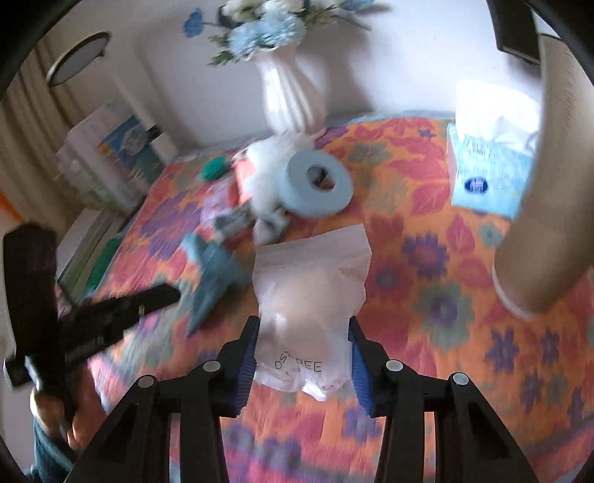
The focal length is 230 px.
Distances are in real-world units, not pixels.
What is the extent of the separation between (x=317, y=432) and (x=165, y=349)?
0.145 m

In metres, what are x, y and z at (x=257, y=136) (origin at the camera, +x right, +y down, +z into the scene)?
(-0.076, -0.229, 0.363)

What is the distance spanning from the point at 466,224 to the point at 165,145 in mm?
617

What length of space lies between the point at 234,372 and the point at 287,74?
15.07 inches

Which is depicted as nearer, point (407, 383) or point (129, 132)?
point (407, 383)

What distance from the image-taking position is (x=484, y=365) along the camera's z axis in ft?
0.284

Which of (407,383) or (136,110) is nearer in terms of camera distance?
(407,383)

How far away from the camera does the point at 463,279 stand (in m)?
0.122

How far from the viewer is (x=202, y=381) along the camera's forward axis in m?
0.067

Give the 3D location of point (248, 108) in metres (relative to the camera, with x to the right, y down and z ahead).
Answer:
(-0.095, -0.290, 0.352)

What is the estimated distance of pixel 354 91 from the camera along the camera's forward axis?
0.285 metres

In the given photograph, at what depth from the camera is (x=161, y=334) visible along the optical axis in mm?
179

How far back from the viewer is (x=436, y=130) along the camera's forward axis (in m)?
0.201

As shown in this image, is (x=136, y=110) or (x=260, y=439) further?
(x=136, y=110)

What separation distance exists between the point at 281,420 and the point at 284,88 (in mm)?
375

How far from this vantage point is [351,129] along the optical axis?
25.5 cm

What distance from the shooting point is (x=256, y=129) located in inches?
15.23

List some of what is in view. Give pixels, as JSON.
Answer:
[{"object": "cardboard tube", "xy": [538, 223]}, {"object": "blue tape roll", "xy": [315, 184]}, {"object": "white plastic pouch", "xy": [308, 282]}, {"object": "tissue box", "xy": [486, 178]}]
